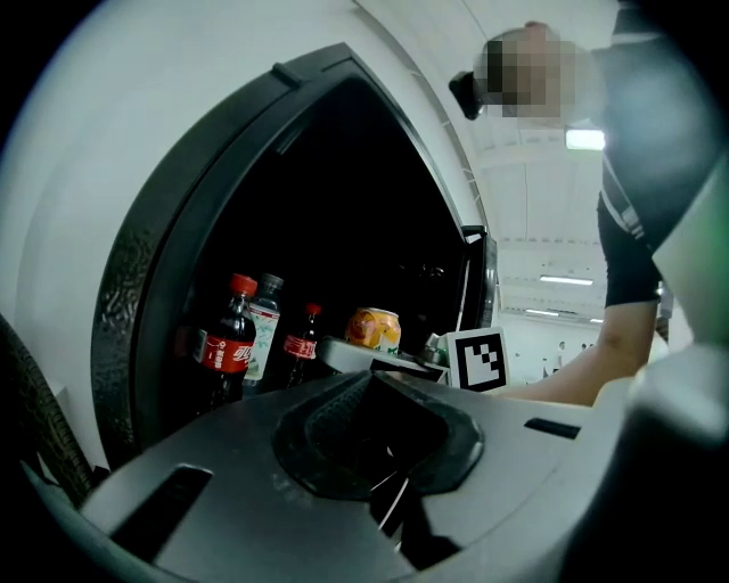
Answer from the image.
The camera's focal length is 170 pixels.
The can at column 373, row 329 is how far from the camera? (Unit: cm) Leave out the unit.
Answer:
16.8
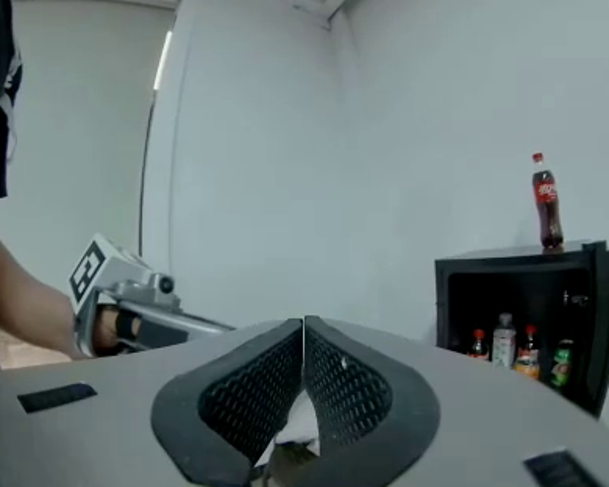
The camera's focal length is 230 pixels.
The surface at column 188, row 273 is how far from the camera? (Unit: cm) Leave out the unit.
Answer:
82.4
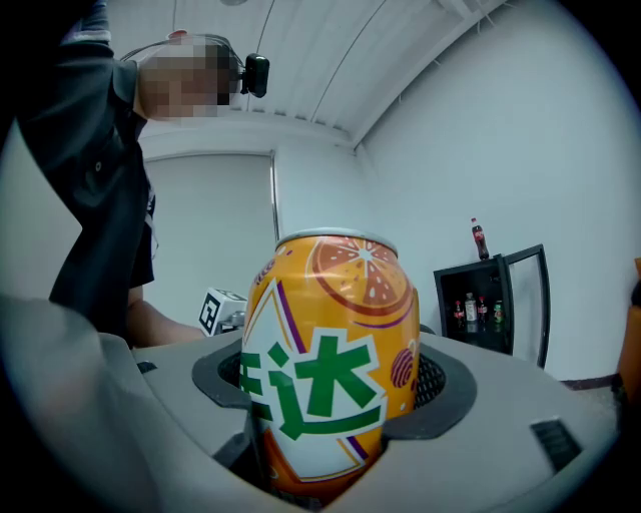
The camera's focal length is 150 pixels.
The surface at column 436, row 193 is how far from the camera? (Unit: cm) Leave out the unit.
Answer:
101.0
